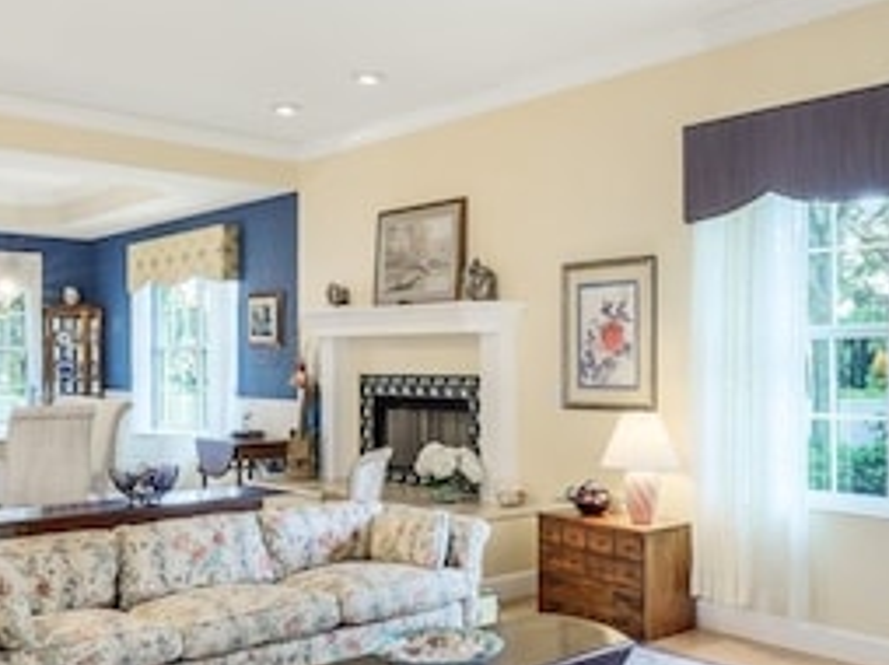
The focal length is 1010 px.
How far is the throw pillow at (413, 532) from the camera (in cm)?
412.5
